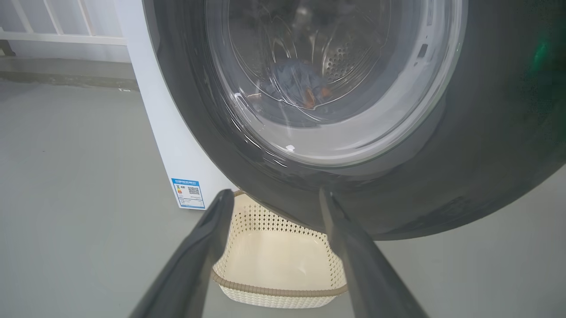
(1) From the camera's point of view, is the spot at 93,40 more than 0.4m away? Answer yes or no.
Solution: Yes
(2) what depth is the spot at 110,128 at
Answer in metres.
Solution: 0.857m
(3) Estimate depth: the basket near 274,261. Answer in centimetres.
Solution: 51.3cm
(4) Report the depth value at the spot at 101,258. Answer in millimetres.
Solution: 471mm
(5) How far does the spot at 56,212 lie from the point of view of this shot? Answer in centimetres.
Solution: 54.4cm
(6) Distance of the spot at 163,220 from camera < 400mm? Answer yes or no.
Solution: No
